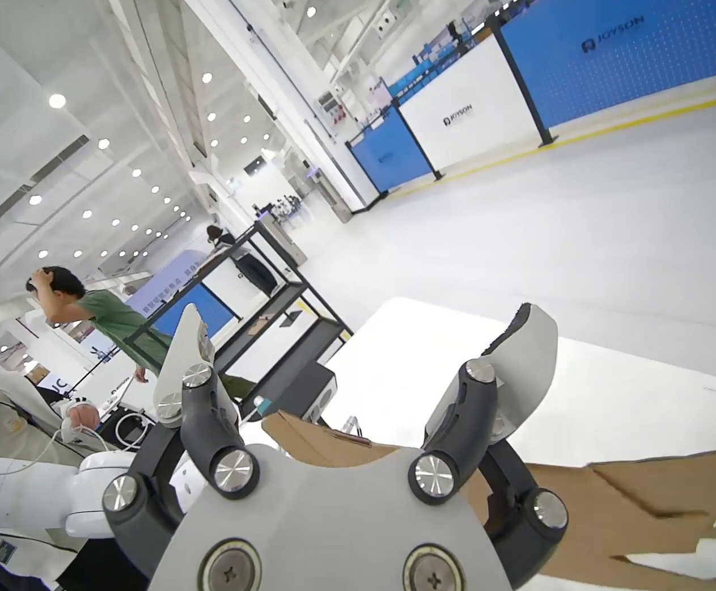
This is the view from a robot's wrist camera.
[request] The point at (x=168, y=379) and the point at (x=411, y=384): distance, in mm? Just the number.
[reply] 482
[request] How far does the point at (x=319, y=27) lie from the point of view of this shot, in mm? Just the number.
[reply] 4079
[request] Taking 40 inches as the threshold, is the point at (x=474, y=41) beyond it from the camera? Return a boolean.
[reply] True
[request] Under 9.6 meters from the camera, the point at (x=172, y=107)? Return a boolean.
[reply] True
